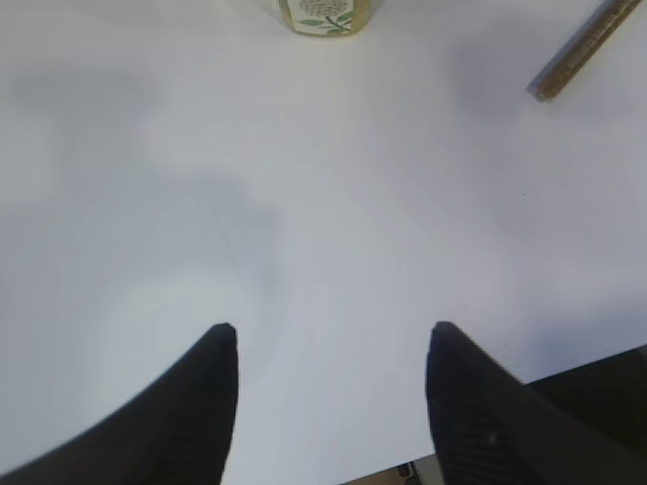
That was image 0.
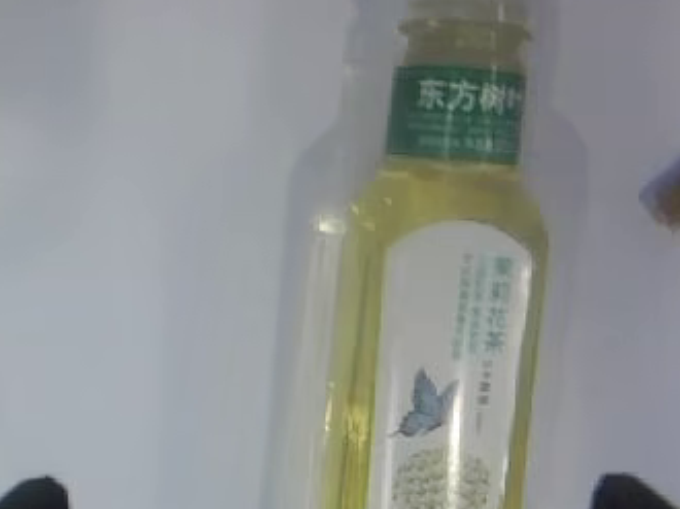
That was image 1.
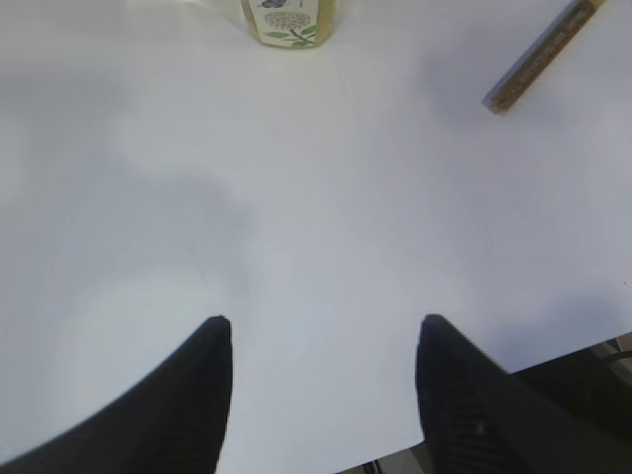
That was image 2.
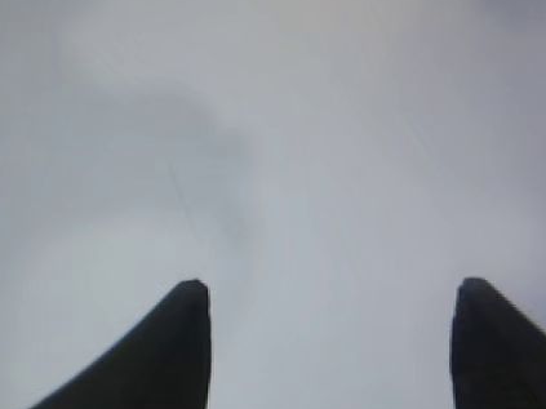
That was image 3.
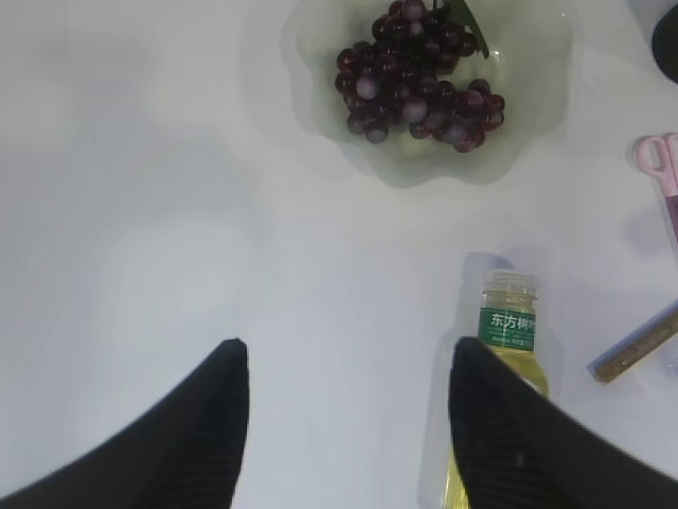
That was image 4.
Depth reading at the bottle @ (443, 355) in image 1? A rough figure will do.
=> 0.29 metres
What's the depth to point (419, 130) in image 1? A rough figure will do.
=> 0.30 metres
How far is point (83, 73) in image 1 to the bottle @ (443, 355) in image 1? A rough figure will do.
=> 0.15 metres
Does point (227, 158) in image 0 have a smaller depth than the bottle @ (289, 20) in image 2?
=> Nope
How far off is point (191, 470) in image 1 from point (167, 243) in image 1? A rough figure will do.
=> 0.08 metres
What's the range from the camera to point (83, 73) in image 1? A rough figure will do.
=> 0.33 metres
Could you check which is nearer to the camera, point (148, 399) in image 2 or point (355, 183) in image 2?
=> Point (148, 399) in image 2
